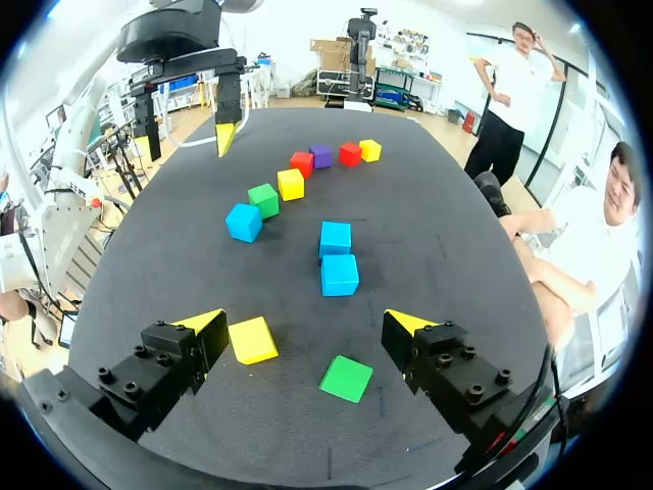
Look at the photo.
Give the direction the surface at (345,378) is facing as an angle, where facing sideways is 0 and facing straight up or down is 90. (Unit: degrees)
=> 90
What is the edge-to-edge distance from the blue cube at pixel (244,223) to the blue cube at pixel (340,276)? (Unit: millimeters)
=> 86
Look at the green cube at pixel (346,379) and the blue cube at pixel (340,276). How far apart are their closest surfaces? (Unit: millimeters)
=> 64
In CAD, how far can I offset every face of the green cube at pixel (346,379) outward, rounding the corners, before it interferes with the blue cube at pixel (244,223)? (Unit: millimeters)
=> 153
